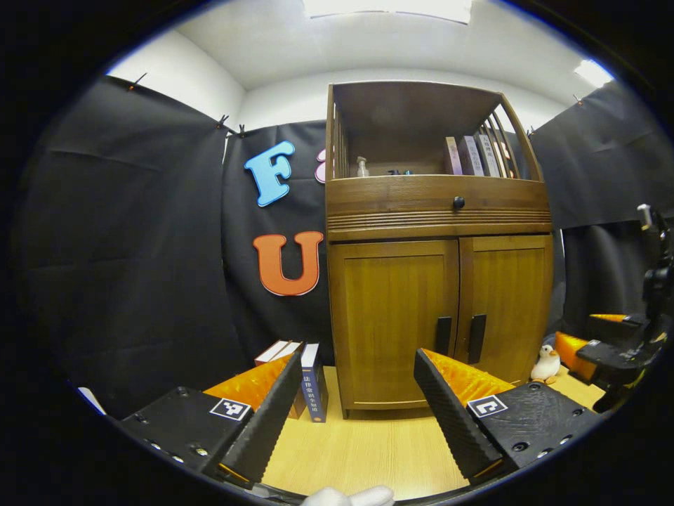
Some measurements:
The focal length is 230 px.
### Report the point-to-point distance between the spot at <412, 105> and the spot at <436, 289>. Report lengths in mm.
676 millimetres

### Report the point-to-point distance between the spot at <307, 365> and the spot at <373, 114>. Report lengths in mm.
903 millimetres

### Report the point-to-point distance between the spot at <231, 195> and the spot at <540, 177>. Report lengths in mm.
1193 millimetres

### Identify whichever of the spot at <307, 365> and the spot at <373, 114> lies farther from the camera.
the spot at <373, 114>

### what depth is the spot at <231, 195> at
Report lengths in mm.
963 millimetres

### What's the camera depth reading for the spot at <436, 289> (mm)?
431 millimetres

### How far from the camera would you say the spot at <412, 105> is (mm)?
578 millimetres

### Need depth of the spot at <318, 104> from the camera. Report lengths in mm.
1004 millimetres

